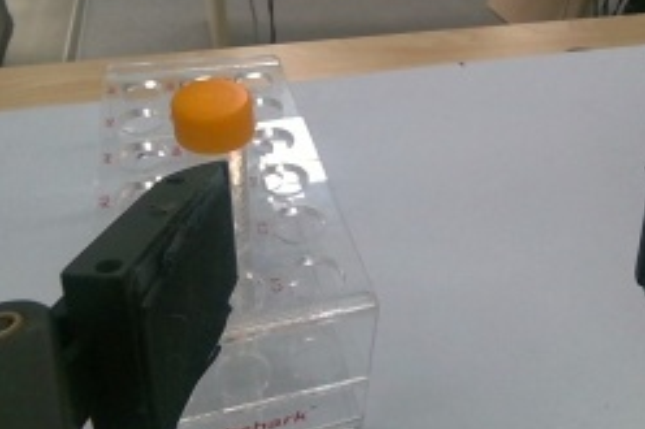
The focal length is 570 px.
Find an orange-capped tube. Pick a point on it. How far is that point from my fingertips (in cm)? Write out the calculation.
Where the fingertips would meet: pixel (429, 196), depth ~ 11.2 cm
Orange-capped tube: pixel (211, 102), depth ~ 14.4 cm
Ahead = object depth - fingertip depth = 14.4 - 11.2 = 3.2 cm
Right of the fingertips ~ -5.2 cm
Down from the fingertips ~ -2.3 cm
Total distance = sqrt(ahead**2 + right**2 + down**2) = sqrt(3.2**2 + (-5.2)**2 + (-2.3)**2) = 6.5 cm
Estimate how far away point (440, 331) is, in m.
0.243
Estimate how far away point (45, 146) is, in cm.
31.9
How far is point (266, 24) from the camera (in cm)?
166.3
